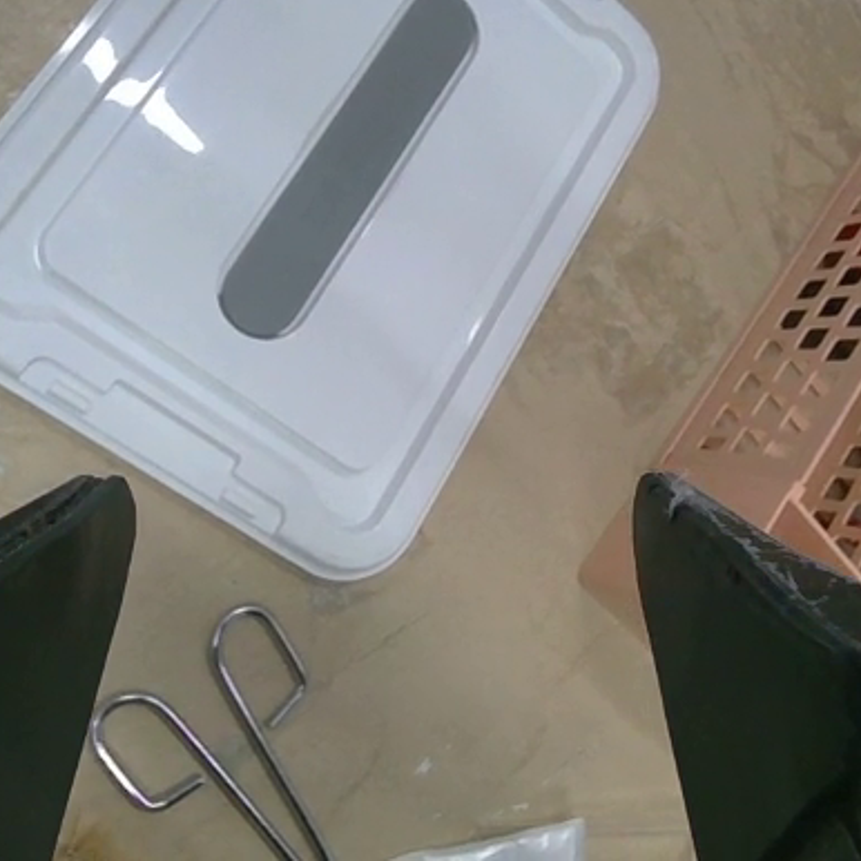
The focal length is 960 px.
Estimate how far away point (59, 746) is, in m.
0.119
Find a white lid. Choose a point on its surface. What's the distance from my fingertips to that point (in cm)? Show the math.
Where the fingertips would meet: pixel (378, 497), depth ≈ 14.8 cm
White lid: pixel (297, 217), depth ≈ 37.1 cm
Forward = object depth - fingertip depth = 37.1 - 14.8 = 22.3 cm
Right of the fingertips ≈ -4.3 cm
Down from the fingertips ≈ -7.0 cm
Total distance = √(forward² + right² + down²) = √(22.3² + (-4.3)² + (-7.0)²) = 23.8 cm
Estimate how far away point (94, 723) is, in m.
0.340
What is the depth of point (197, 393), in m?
0.352
